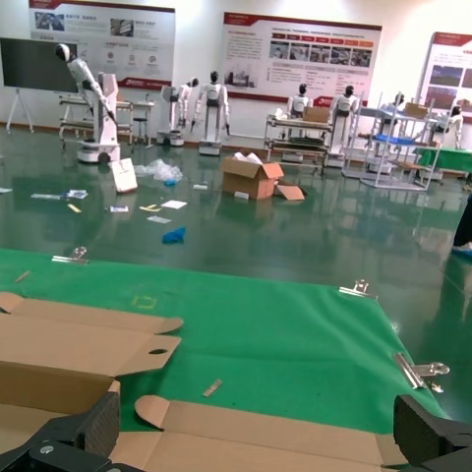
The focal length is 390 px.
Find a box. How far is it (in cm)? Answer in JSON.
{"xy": [253, 179], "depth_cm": 441.6}
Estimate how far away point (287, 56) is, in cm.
617.8
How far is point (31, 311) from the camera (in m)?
0.610
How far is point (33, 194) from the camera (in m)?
3.789
